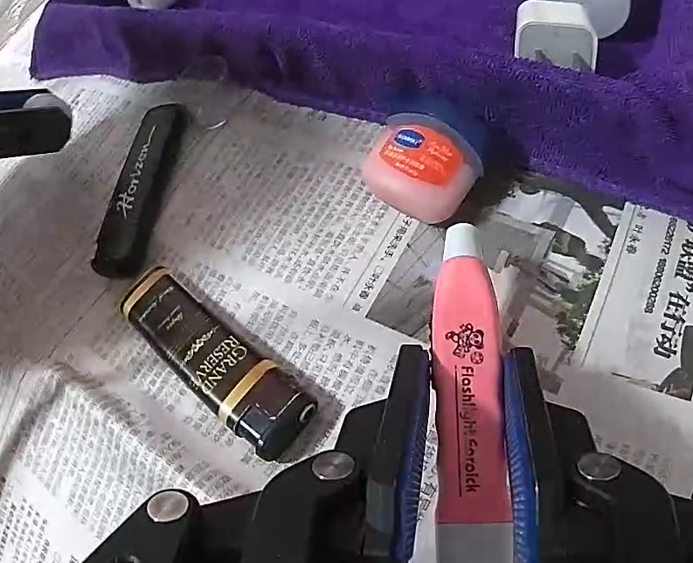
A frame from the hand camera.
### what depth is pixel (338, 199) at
Pixel (338, 199) sits about 0.184 metres away.

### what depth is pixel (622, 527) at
Pixel (622, 527) sits about 0.059 metres away.

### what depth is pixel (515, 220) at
Pixel (515, 220) sits about 0.162 metres away.

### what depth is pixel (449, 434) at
Pixel (449, 434) sits about 0.109 metres away.

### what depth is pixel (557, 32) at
Pixel (557, 32) sits about 0.148 metres away.

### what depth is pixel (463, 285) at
Pixel (463, 285) sits about 0.126 metres away.

